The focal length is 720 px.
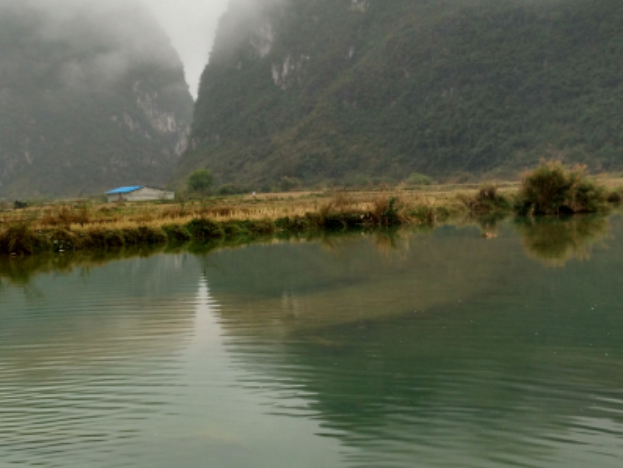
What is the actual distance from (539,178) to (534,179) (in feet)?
0.91

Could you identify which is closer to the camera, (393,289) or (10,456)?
(10,456)

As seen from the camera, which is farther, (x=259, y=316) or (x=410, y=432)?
(x=259, y=316)

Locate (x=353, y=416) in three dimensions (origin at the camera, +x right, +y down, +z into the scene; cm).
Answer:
(34, 151, 598)

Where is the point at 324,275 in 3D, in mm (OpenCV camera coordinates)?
(261, 924, 15988)

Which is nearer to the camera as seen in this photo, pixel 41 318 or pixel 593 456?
pixel 593 456

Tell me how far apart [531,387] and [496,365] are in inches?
30.9

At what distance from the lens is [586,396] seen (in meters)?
6.36

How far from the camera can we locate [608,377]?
22.7 ft

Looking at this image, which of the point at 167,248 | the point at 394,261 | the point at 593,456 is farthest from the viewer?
the point at 167,248

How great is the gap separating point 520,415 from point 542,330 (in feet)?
11.1

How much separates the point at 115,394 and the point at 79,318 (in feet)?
16.1

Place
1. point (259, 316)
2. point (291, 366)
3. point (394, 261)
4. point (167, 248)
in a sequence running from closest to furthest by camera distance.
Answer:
point (291, 366) < point (259, 316) < point (394, 261) < point (167, 248)

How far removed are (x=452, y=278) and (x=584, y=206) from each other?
86.9ft

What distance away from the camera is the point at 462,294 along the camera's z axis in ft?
40.2

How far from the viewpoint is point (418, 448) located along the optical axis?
5.21m

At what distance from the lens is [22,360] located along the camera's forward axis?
27.4ft

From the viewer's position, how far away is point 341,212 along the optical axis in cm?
3439

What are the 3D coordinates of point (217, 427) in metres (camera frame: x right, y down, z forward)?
(-0.77, 1.58, 5.82)

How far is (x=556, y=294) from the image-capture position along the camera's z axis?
11774mm

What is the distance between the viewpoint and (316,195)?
6005 centimetres

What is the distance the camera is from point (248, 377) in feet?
24.2

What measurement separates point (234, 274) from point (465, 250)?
681 cm
